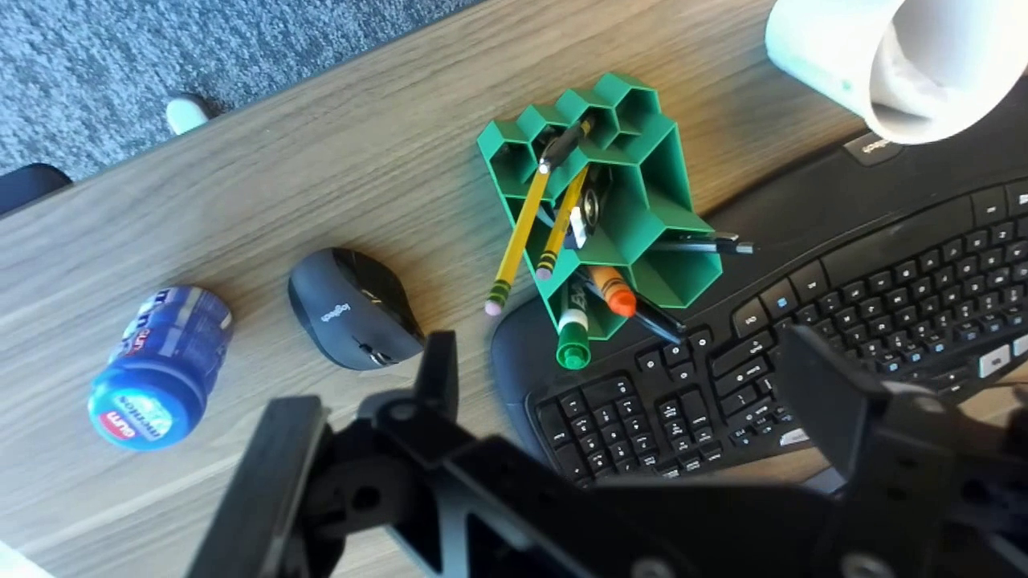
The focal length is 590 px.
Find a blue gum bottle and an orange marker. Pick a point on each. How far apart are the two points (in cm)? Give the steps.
Blue gum bottle: pixel (161, 360), depth ~ 31.7 cm
Orange marker: pixel (614, 293), depth ~ 31.1 cm
Offset in the image plane ~ 24.5 cm
Depth offset = 31.7 - 31.1 = 0.6 cm
Distance = sqrt(offset in the image plane**2 + depth offset**2) = sqrt(24.5**2 + 0.6**2) = 24.5 cm
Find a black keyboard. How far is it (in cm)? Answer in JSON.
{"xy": [755, 449], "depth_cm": 48.6}
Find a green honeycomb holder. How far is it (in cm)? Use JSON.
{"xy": [666, 173], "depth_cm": 35.3}
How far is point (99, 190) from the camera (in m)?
0.348
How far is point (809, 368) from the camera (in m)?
0.146
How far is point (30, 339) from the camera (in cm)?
38.7
